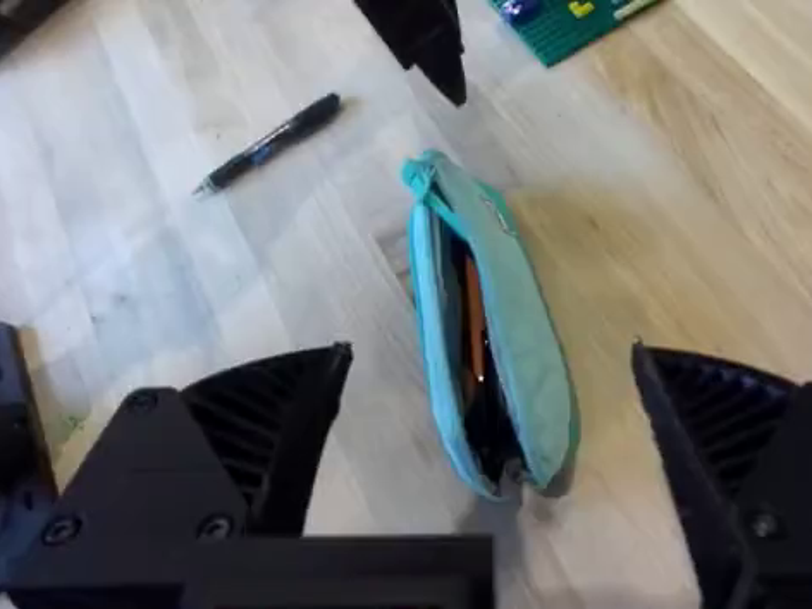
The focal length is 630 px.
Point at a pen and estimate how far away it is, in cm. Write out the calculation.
Pixel: (312, 119)
Opposite edges: (193, 193), (339, 101)
Apparent size = √((339 − 193)² + (193 − 101)²) = 173 px
Physical size ≈ 14.7 cm
Distance from the camera = focal length × physical size / apparent size = 630 × 14.7 / 173 = 53.5 cm
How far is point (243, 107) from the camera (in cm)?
56.3
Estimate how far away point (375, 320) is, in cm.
46.4
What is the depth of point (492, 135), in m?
0.51
